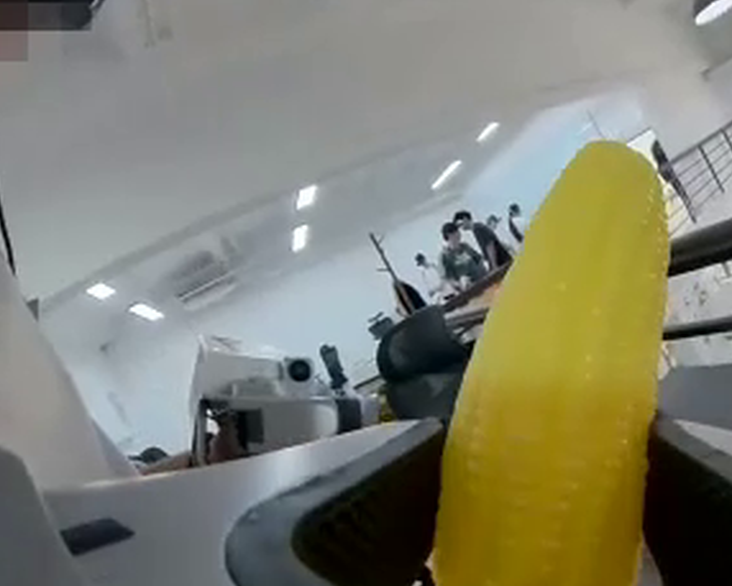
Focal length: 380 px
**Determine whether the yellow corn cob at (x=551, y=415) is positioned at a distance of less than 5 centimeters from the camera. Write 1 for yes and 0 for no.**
0

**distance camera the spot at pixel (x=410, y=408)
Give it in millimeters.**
1270 millimeters

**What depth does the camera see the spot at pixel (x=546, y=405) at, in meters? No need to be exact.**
0.07 meters

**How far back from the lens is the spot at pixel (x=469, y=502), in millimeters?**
77 millimeters

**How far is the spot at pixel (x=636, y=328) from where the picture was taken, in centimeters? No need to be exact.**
7 centimeters

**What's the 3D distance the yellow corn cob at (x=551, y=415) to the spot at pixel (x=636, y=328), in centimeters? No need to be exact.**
3 centimeters

